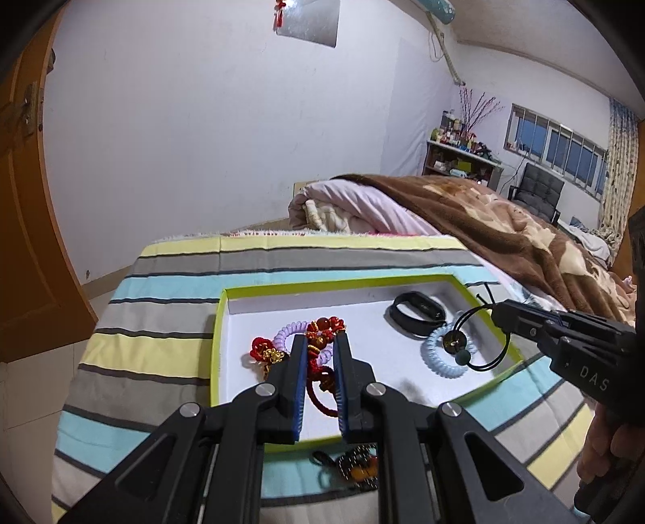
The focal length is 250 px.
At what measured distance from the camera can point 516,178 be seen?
5.599 ft

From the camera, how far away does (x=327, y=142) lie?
1.351m

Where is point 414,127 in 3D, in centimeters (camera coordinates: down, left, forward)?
(-130.5, -83.6, 175.1)

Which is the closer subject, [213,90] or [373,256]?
[373,256]

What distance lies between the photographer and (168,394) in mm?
161

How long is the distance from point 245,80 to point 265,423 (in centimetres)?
130.0

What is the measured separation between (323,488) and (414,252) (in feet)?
1.179

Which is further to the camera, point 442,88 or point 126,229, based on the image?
point 442,88

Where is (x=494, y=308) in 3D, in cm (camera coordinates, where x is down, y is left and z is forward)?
(2.2, -12.7, 14.4)

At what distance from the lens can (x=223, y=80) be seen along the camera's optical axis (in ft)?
2.632

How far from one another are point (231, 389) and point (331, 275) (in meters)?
0.192

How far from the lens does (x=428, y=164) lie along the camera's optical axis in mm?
2075

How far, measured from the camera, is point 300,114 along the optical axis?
1.141 meters

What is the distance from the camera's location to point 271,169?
1.239 m

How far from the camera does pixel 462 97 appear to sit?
5.754 ft

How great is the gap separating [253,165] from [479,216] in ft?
3.483

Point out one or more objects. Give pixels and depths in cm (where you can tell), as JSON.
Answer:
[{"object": "red beaded bracelet", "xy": [314, 367]}, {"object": "black cord bracelet", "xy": [476, 347]}, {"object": "striped cover", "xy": [161, 315], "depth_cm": 22.9}, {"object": "lime-green tray", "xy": [218, 323], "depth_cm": 19.6}, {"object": "blue coil tie", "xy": [444, 355]}]

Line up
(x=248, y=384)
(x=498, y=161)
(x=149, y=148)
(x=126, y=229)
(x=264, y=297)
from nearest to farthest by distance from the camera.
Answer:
1. (x=248, y=384)
2. (x=264, y=297)
3. (x=149, y=148)
4. (x=126, y=229)
5. (x=498, y=161)
